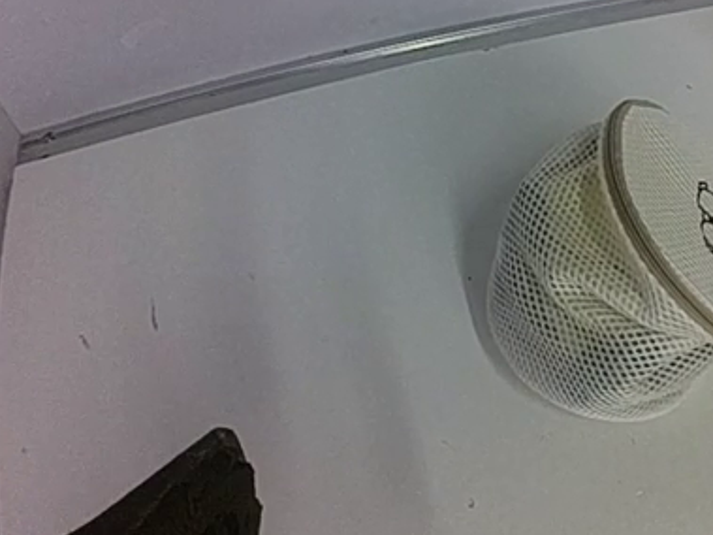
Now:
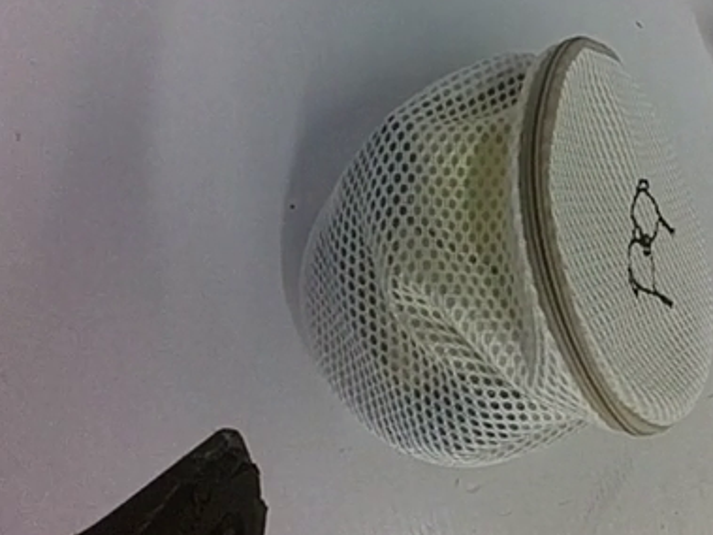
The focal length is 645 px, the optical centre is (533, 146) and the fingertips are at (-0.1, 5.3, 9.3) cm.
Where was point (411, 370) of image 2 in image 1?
[575, 338]
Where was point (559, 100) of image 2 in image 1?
[622, 141]
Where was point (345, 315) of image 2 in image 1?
[524, 318]
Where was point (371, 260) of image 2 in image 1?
[533, 273]
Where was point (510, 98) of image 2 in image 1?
[595, 152]
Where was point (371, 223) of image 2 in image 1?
[527, 247]
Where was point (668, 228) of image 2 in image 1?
out of view
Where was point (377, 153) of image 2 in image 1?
[520, 206]
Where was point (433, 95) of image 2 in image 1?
[546, 163]
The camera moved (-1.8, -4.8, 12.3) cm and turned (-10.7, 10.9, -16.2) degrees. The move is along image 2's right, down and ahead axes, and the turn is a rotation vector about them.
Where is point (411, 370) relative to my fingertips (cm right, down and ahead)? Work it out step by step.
Same point in image 1: (575, 338)
Lens distortion: small
With the camera's turn undone = (575, 338) rotated by (10.7, -10.9, 16.2) degrees = (416, 202)
Parallax in y = 202 − 370 = -168 px
Pixels from centre = 202 − 146 = 56 px
Depth = (focal length × move down − pixels from centre × move ahead) / parallax = (645 × (-4.8) − 56 × 12.3) / (-168) = (-3096 − 688.8) / (-168) = -3784.8 / (-168) = 22.5 cm
Right of the camera ≈ -4.6 cm
Down from the camera ≈ 8.3 cm
From the fingertips = (right, down, depth) − fingertips = (-4.6, 8.3, 22.5) − (-0.1, 5.3, 9.3) = (-4.5, 3.0, 13.2) cm
Would closing now pinch that exact spot? no
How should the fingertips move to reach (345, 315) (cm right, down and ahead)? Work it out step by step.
Same point in image 1: (524, 318)
Lens distortion: small
With the camera's turn undone = (524, 318) rotated by (10.7, -10.9, 16.2) degrees = (372, 171)
Parallax in y = 171 − 315 = -144 px
Pixels from centre = 171 − 146 = 25 px
Depth = (focal length × move down − pixels from centre × move ahead) / parallax = (645 × (-4.8) − 25 × 12.3) / (-144) = (-3096 − 307.5) / (-144) = -3403.5 / (-144) = 23.6 cm
Right of the camera ≈ -7.3 cm
Down from the camera ≈ 6.5 cm
From the fingertips = (right, down, depth) − fingertips = (-7.3, 6.5, 23.6) − (-0.1, 5.3, 9.3) = (-7.2, 1.2, 14.3) cm
Would closing now pinch that exact spot? no
